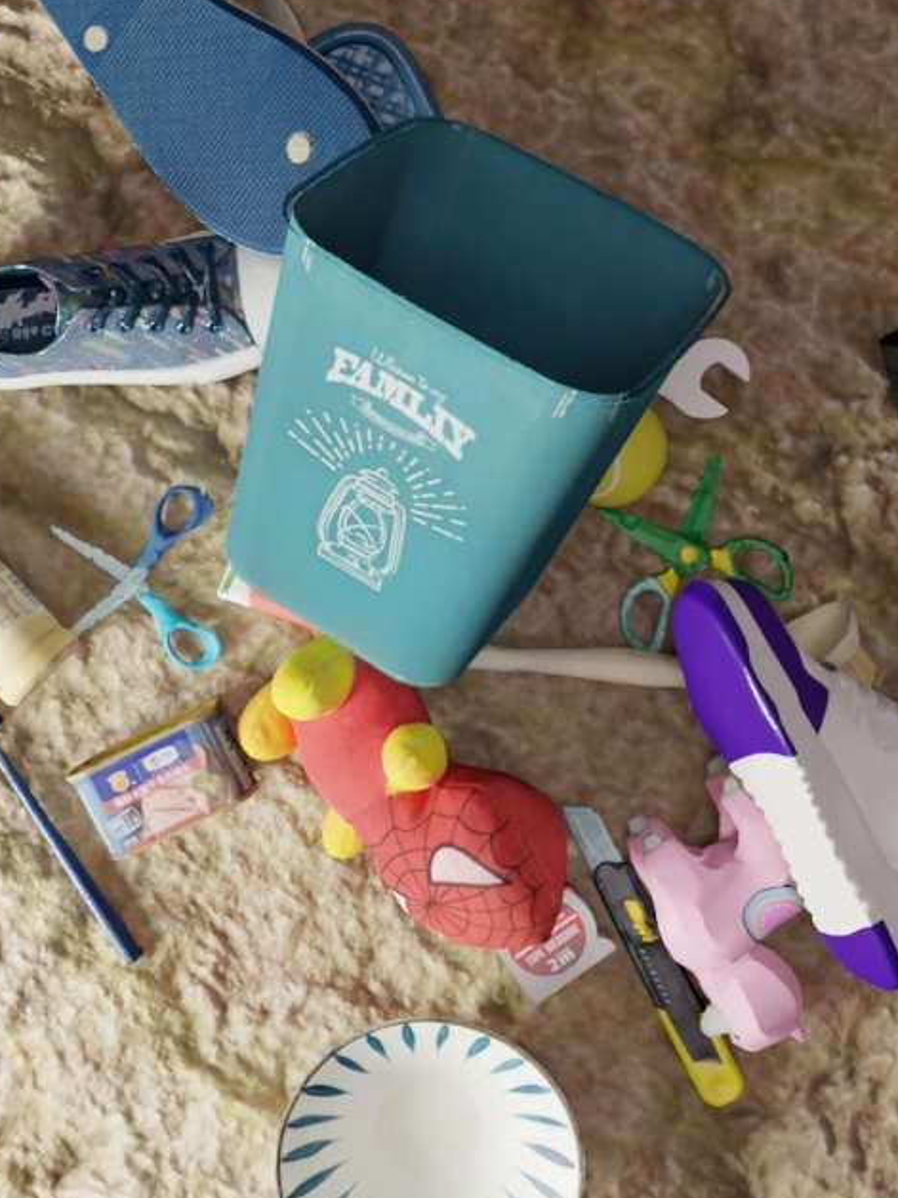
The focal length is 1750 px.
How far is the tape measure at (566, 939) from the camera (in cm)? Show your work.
Edges: (511, 974), (595, 916)
Actual size across the view ≈ 6.1 cm
Apparent size = √((595 − 511)² + (974 − 916)²) = 102 px
Distance = focal length × actual size ÷ apparent size = 1750 × 6.1 ÷ 102 = 104.7 cm
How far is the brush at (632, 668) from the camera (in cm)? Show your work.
Edges: (482, 650), (861, 640)
Actual size across the view ≈ 21.9 cm
Apparent size = √((861 − 482)² + (650 − 640)²) = 379 px
Distance = focal length × actual size ÷ apparent size = 1750 × 21.9 ÷ 379 = 101.1 cm
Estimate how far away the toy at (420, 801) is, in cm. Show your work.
Edges: (265, 684), (557, 921)
Actual size across the view ≈ 21.4 cm
Apparent size = √((557 − 265)² + (921 − 684)²) = 376 px
Distance = focal length × actual size ÷ apparent size = 1750 × 21.4 ÷ 376 = 99.6 cm
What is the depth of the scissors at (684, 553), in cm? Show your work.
Edges: (619, 625), (789, 555)
Actual size across the view ≈ 10.8 cm
Apparent size = √((789 − 619)² + (625 − 555)²) = 184 px
Distance = focal length × actual size ÷ apparent size = 1750 × 10.8 ÷ 184 = 102.7 cm
